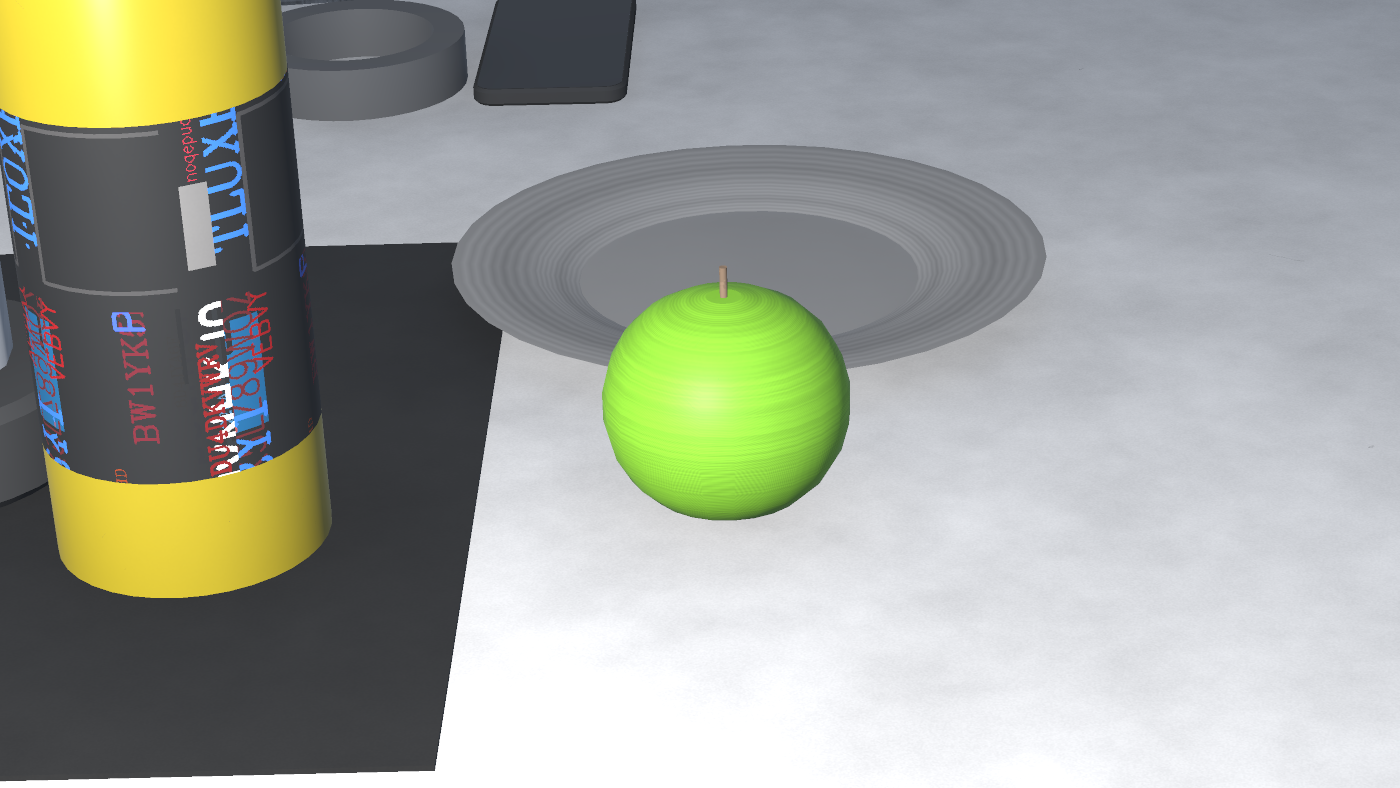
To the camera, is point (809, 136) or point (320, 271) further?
point (809, 136)

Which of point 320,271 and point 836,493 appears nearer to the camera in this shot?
point 836,493

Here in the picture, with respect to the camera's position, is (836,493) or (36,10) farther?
(836,493)

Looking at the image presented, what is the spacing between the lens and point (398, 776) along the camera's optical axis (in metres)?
0.751

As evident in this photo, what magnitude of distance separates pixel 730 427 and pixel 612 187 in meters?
0.294

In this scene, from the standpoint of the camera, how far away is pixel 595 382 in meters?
0.975

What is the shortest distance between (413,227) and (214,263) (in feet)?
1.040

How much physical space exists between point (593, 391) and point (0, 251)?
28.6cm

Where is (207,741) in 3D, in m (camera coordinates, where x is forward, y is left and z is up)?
(0.766, 0.140, -0.098)

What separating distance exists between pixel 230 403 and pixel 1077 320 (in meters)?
0.344

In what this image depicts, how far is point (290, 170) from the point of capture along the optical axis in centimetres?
81.8

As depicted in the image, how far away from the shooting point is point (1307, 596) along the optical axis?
2.706 ft

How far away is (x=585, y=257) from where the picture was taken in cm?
106.2

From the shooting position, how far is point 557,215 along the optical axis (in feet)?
3.559

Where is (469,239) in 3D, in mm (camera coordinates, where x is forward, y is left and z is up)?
(1057, 90, 60)

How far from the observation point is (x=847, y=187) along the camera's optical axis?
110.6 cm

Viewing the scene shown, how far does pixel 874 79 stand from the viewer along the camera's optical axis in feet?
4.134
